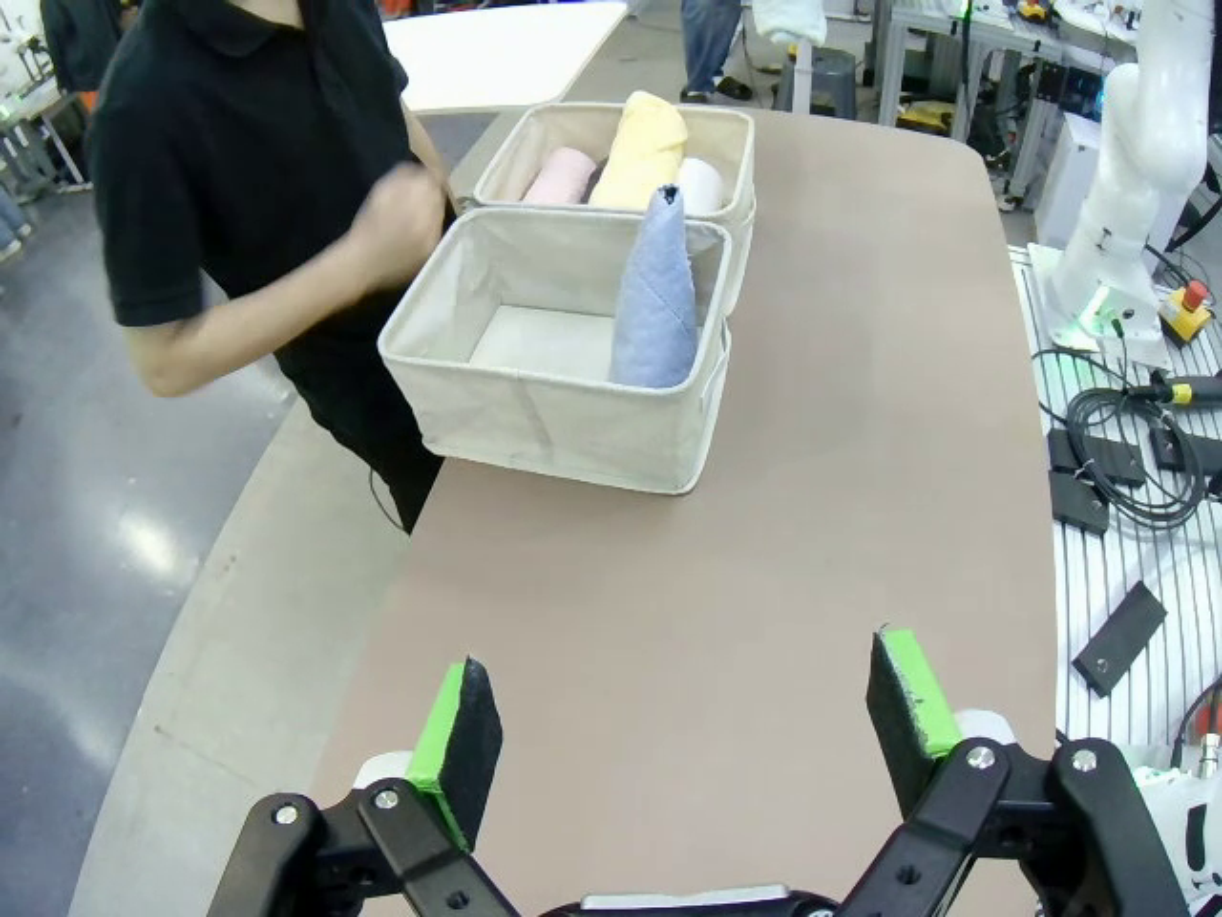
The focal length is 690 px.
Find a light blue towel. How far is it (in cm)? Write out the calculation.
Position in the image: (655, 310)
Opposite edges: (621, 283), (693, 290)
Size in pixels = sqrt((693 - 621)^2 + (290 - 283)^2) = 72 px
Physical size: about 6.4 cm
Depth = focal length * physical size / size in pixels = 690 * 6.4 / 72 = 61.3 cm
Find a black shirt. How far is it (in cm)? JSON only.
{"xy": [243, 134], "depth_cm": 51.9}
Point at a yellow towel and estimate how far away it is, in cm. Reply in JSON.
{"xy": [646, 151], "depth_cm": 70.7}
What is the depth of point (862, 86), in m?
2.560
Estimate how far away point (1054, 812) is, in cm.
7.2
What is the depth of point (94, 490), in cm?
187.5
